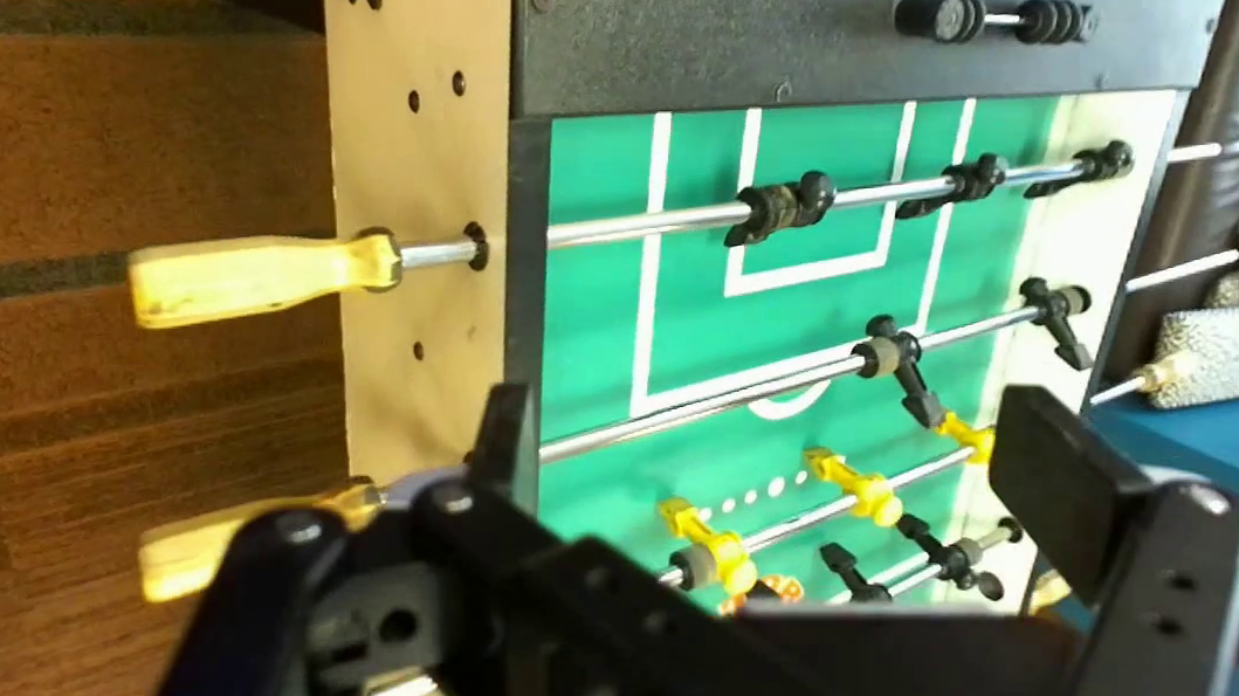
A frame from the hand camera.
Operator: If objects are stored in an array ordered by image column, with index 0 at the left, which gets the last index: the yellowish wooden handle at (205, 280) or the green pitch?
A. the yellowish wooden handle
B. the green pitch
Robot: B
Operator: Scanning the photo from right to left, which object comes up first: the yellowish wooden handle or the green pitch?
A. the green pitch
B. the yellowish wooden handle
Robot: A
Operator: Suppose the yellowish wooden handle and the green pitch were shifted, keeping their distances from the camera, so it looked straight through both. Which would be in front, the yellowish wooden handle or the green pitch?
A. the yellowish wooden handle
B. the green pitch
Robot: A
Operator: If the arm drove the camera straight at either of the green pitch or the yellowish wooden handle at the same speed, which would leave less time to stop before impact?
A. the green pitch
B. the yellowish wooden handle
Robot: B
